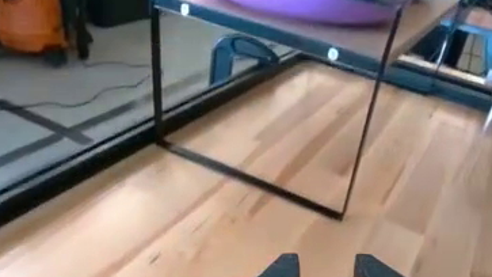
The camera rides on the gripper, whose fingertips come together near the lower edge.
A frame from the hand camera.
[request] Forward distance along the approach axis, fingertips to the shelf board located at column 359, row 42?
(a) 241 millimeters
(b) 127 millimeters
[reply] a
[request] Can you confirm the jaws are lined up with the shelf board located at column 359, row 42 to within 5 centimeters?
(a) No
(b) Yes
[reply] a
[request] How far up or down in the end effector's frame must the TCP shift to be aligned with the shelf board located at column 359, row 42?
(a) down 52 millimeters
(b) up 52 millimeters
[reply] b
